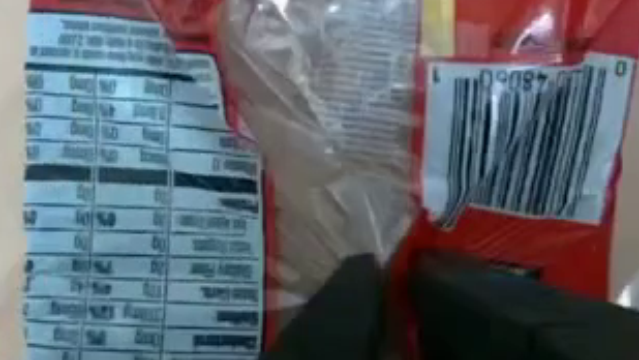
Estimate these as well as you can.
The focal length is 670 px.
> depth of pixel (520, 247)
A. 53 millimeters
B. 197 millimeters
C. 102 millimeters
C. 102 millimeters
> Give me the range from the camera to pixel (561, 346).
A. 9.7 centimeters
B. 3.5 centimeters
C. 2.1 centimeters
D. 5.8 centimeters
D. 5.8 centimeters
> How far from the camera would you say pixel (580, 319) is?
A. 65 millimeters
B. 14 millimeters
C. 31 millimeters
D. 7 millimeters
A. 65 millimeters
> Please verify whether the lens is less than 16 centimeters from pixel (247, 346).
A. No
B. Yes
B. Yes
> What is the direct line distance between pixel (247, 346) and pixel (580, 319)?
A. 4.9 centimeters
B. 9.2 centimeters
A. 4.9 centimeters
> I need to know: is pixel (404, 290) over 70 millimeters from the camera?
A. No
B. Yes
B. Yes
